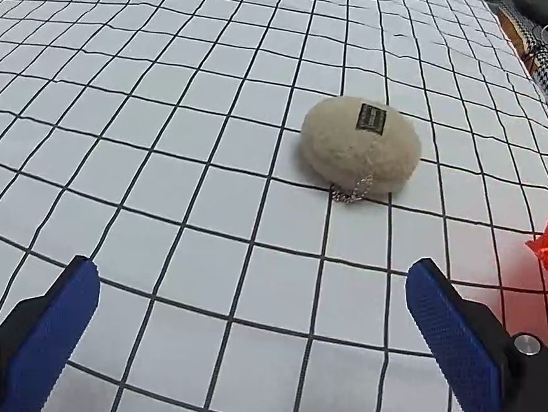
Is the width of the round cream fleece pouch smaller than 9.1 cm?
Yes.
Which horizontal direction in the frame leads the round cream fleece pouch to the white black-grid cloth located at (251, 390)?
left
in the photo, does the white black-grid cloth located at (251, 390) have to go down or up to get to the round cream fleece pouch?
up
